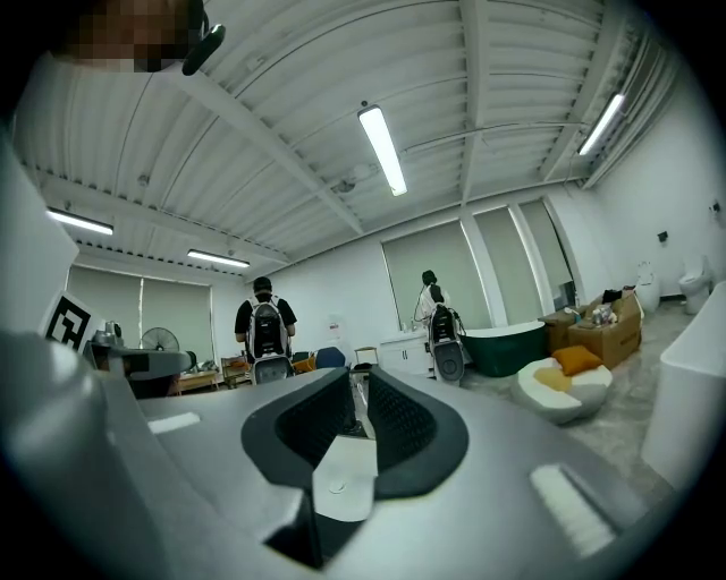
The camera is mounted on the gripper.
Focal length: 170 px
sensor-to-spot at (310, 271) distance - 3.7 m
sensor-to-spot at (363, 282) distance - 3.2 m
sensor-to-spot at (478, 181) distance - 2.2 m
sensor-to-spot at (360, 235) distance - 3.1 m
